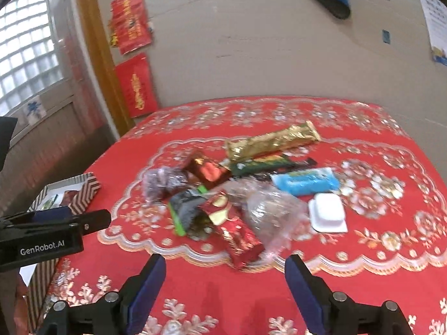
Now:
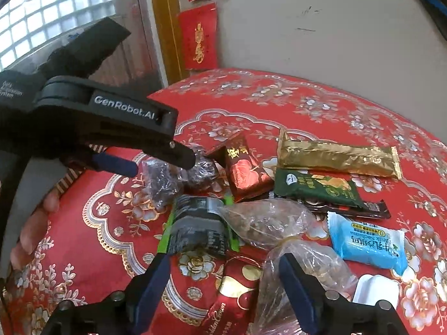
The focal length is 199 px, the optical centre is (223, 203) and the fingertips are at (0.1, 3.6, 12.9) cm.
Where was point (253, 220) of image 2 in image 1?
[226, 192]
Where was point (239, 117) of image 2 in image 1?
[192, 142]
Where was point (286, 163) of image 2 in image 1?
[235, 159]
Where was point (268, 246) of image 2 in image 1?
[240, 203]
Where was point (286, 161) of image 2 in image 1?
[234, 158]
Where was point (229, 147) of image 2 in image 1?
[196, 158]
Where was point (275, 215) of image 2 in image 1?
[238, 184]
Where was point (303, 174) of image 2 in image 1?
[248, 162]
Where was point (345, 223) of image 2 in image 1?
[284, 176]
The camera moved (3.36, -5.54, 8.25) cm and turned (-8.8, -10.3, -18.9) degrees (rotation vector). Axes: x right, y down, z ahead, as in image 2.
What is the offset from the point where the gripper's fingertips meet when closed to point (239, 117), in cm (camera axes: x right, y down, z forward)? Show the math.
Same point in image 1: (192, 142)
Lens distortion: too large to triangulate
Depth ≈ 29.9 cm
Right of the camera ≈ 2.6 cm
Down from the camera ≈ -13.9 cm
Offset = (right, down, depth) − fingertips = (2.6, -13.9, 29.9) − (0.1, 3.6, 12.9) = (2.5, -17.5, 17.0) cm
Between the fingers? no
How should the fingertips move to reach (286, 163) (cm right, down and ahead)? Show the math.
Same point in image 1: (235, 159)
Lens distortion: small
With the camera's turn undone = (235, 159) rotated by (8.8, 10.3, 18.9) degrees = (293, 137)
Parallax in y = 137 − 163 = -26 px
Pixels from centre = 137 − 203 = -66 px
Depth = (focal length × move down − pixels from centre × move ahead) / parallax = (199 × (-5.54) − (-66) × 8.25) / (-26) = (-1102.46 − (-544.5)) / (-26) = -557.96 / (-26) = 21.5 cm
Right of the camera ≈ 7.1 cm
Down from the camera ≈ -4.6 cm
Offset = (right, down, depth) − fingertips = (7.1, -4.6, 21.5) − (0.1, 3.6, 12.9) = (7.0, -8.2, 8.6) cm
Between the fingers? no
